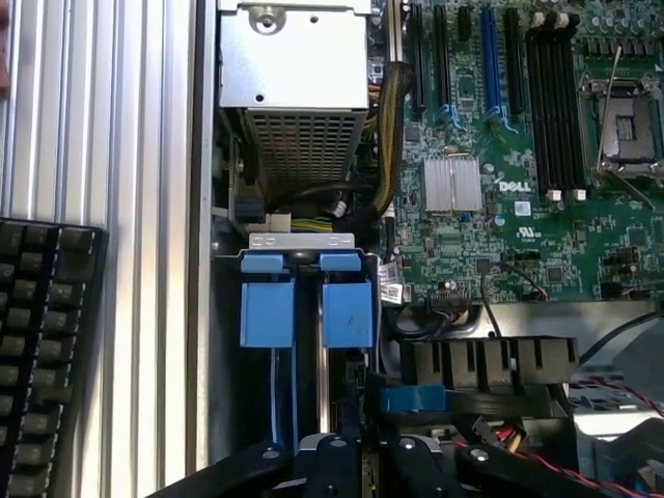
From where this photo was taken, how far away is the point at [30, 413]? Maybe 26.8 centimeters.
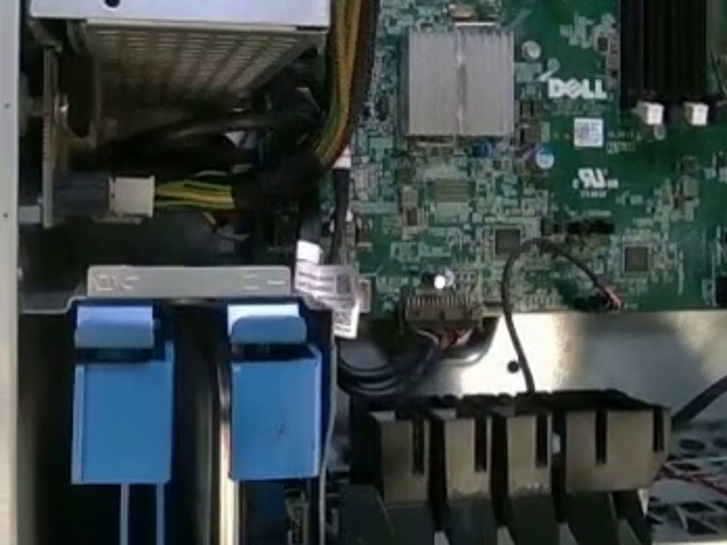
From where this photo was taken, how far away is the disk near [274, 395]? Maybe 18.3 centimeters.
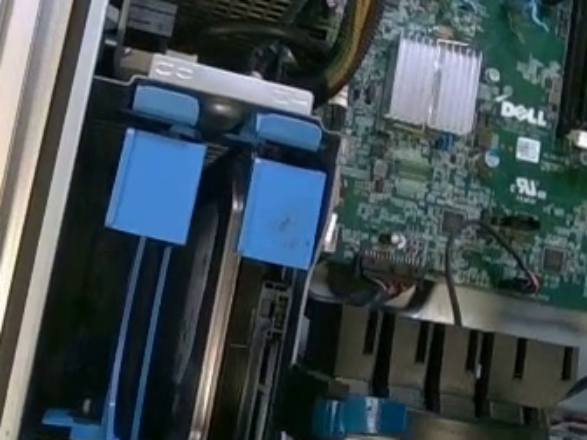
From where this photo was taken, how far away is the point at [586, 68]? Maybe 36.7 centimeters.
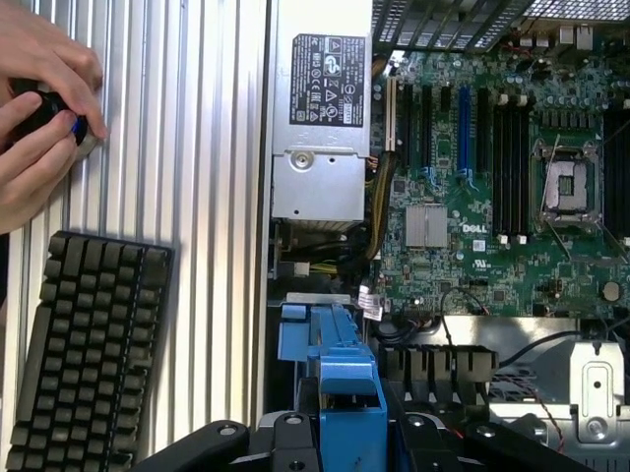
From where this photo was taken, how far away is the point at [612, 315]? Maybe 41.0 centimeters.
